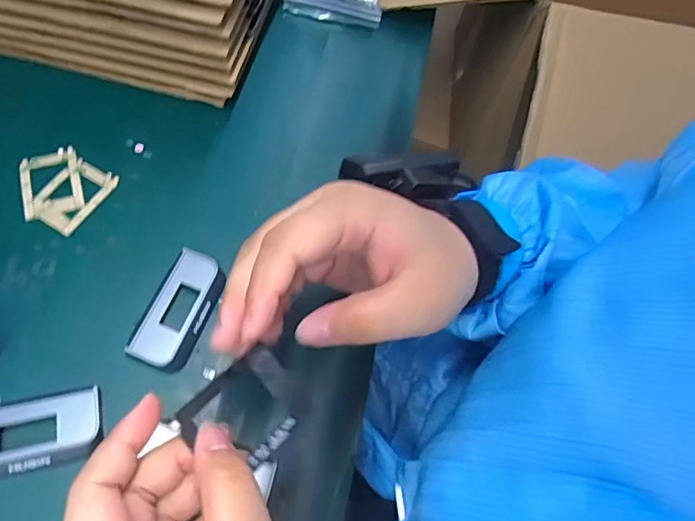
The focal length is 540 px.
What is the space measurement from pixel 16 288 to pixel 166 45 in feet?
0.66

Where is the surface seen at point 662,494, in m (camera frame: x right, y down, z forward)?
(0.099, 0.073, 0.202)

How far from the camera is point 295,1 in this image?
481mm

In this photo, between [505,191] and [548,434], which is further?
[505,191]

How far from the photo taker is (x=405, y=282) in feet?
0.82

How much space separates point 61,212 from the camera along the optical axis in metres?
0.34

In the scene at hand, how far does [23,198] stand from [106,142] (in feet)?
0.24

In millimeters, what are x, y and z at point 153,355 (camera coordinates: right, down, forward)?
(-115, 55, 312)

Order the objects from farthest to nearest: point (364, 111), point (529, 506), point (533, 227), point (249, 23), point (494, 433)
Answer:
point (364, 111), point (249, 23), point (533, 227), point (494, 433), point (529, 506)

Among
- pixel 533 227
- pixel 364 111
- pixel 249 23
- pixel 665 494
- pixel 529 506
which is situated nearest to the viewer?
pixel 665 494

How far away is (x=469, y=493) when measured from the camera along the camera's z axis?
0.790 ft

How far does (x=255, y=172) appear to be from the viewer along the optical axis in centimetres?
40.6

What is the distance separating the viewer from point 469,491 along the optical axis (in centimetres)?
24.1

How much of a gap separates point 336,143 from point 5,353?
0.917ft

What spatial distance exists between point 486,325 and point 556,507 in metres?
0.12

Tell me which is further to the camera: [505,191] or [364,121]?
[364,121]

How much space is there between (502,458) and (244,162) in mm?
267

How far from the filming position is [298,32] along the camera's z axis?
1.592 feet

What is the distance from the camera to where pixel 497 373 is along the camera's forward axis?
278 mm

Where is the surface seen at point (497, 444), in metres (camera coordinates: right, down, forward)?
(0.059, 0.074, 0.246)

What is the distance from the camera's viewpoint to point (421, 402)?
1.249ft

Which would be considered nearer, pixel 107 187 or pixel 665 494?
pixel 665 494

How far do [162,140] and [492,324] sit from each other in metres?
0.27
